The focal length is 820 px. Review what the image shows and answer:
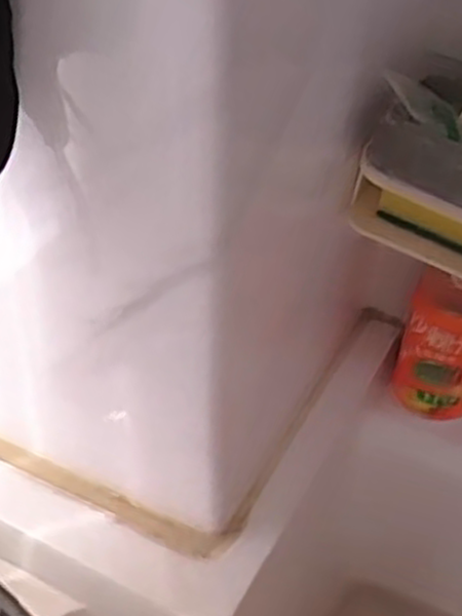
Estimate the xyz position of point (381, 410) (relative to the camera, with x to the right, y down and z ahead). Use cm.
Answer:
(10.6, 7.2, 57.1)

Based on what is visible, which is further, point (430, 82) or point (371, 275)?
point (371, 275)

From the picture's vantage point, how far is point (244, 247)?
49.1 cm

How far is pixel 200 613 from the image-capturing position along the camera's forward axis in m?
0.441

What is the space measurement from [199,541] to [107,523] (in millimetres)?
57

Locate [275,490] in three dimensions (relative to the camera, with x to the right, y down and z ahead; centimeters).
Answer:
(3.0, 12.4, 54.9)

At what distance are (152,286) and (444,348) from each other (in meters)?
0.236

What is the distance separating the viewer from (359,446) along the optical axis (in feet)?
1.857

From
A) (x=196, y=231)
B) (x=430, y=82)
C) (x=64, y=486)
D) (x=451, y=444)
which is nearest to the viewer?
(x=196, y=231)

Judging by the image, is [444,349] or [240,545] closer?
[240,545]

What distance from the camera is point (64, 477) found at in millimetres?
508

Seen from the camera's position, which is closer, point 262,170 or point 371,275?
point 262,170

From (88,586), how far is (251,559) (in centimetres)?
9.7

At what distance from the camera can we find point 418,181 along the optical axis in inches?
16.24

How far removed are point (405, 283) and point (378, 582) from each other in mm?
242

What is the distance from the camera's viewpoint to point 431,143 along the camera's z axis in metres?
0.399

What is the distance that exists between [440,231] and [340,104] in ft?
0.282

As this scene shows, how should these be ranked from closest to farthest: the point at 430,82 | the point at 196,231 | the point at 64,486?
the point at 196,231 < the point at 430,82 < the point at 64,486

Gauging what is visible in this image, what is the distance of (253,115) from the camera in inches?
17.49

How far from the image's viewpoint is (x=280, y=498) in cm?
54.7

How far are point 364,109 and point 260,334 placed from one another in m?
0.158

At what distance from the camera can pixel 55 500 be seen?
49.4 centimetres

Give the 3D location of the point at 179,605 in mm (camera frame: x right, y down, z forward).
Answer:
(-29, 165, 445)
